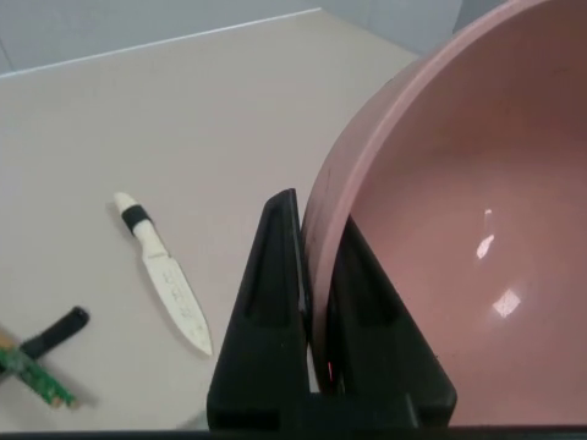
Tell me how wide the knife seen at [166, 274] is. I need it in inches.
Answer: 1 in wide.
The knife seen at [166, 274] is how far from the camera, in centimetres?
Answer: Somewhere near 35 cm.
